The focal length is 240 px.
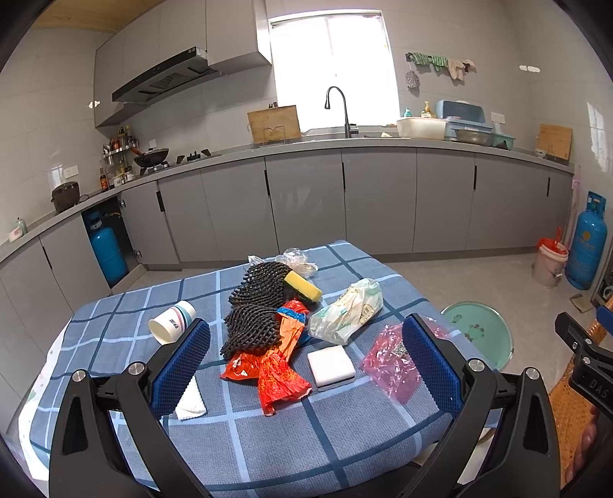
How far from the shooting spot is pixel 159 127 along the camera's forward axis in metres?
1.727

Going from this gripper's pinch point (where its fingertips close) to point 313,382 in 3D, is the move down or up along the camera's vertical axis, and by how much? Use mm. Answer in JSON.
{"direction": "down", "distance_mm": 153}

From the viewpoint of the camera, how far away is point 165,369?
2.69 inches

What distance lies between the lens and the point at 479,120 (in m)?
1.214

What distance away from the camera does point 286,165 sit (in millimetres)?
1266

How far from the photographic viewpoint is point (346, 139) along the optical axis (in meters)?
1.149

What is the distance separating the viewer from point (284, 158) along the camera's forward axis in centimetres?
124.8

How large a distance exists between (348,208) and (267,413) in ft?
3.999

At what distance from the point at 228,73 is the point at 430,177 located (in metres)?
1.705

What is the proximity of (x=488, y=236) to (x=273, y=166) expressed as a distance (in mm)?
1503

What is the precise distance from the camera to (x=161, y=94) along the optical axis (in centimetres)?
152.4

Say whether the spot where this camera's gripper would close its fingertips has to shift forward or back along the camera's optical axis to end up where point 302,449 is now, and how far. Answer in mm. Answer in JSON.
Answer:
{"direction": "forward", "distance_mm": 80}

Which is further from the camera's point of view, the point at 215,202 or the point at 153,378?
the point at 215,202

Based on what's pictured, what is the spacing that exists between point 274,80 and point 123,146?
5.182ft

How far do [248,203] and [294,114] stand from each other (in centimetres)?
72.6

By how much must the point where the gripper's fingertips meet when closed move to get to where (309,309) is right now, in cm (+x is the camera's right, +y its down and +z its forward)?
(1.2, 7.8, 32.2)

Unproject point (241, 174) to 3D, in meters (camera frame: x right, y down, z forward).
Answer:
(-0.370, -0.454, 1.318)

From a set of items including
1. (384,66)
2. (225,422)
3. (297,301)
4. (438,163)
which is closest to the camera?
(225,422)

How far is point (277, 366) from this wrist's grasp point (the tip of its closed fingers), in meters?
0.212

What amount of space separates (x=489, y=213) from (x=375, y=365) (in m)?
1.505

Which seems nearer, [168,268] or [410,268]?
[410,268]

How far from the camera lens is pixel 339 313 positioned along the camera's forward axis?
36.3cm

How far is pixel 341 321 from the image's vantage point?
1.190 ft

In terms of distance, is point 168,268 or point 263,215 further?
point 168,268

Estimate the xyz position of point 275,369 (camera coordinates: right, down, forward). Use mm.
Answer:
(-39, 160, 295)

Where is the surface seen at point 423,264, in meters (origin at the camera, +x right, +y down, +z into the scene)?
(0.782, 0.086, 1.410)

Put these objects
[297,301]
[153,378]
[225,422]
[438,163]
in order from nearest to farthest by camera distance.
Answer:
[153,378] → [225,422] → [297,301] → [438,163]
